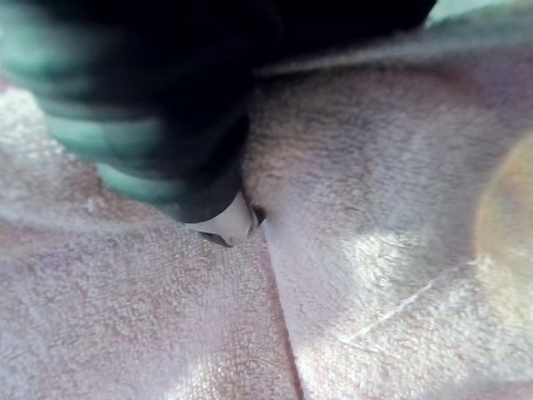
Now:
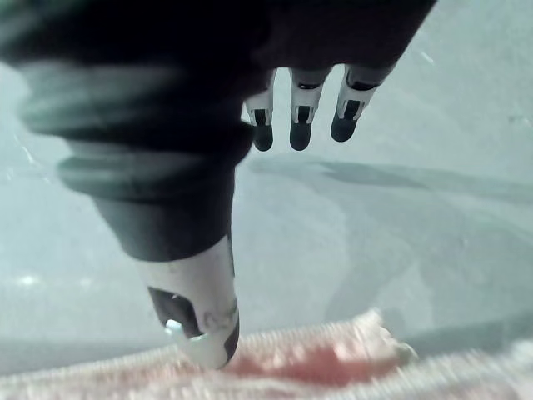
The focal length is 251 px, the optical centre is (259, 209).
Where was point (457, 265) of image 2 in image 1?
out of view
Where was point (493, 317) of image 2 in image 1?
out of view
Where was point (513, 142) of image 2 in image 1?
out of view
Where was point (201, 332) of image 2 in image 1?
on the gripper
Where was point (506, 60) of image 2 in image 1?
out of view
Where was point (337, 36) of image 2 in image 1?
on the gripper
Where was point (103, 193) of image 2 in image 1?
on the gripper
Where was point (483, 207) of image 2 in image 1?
out of view
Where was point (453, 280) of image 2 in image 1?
out of view
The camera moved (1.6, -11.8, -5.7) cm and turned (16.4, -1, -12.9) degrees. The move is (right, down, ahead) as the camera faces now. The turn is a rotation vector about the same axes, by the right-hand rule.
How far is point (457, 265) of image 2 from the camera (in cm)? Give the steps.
Same point in image 1: out of view, so can't triangulate
Depth by eye ~ 19.2 cm
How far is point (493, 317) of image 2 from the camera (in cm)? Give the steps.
Same point in image 1: out of view, so can't triangulate
Depth by eye ~ 18.2 cm
